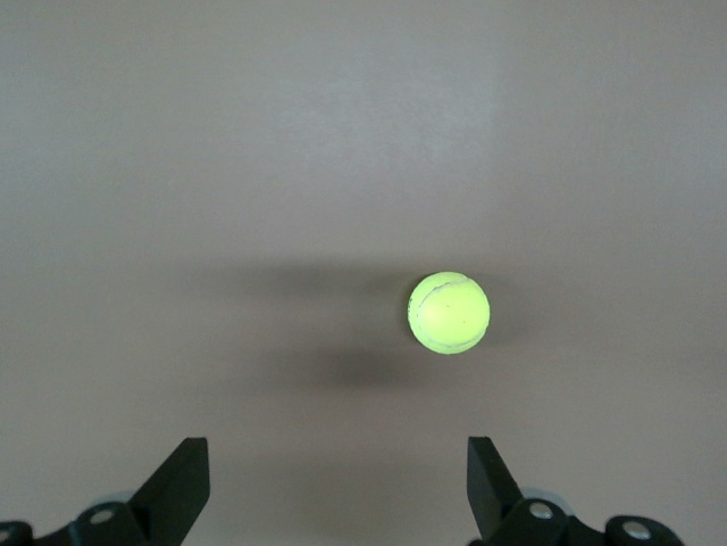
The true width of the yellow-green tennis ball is 2.6 inches.
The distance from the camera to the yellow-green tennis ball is 13.6 inches.
